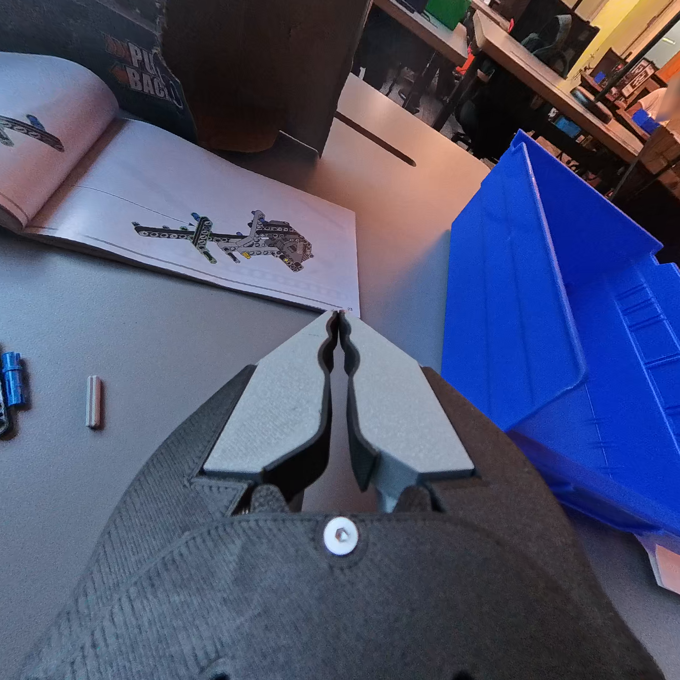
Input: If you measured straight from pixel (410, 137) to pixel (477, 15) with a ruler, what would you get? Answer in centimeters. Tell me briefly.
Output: Just about 167.2 centimetres.
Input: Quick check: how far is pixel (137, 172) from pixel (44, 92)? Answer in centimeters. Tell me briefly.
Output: I'd say 5.2 centimetres.
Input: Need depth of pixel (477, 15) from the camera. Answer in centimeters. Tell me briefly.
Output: The camera is 137.5 centimetres from pixel (477, 15).
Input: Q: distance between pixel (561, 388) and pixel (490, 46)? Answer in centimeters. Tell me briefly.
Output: The distance is about 161.9 centimetres.
